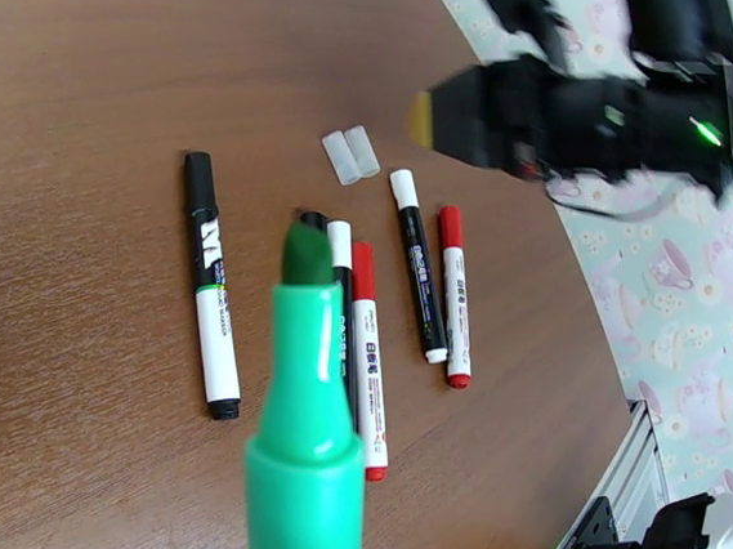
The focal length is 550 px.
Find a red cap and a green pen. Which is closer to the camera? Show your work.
Red cap: at (362, 271), depth ~ 33.4 cm
Green pen: at (305, 467), depth ~ 5.9 cm
Compare the depths: 5.9 < 33.4
Answer: green pen
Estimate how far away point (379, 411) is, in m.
0.307
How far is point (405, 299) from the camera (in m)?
0.371
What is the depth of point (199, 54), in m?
0.325
